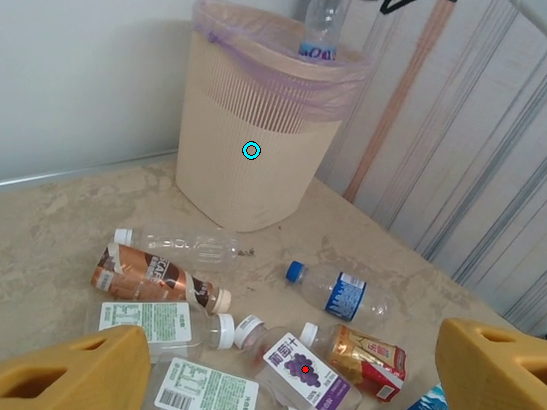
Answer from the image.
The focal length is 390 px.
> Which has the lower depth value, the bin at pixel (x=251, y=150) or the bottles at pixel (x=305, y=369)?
the bottles
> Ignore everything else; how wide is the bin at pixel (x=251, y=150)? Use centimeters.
23.8 centimeters
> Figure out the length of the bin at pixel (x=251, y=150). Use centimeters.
37.6 centimeters
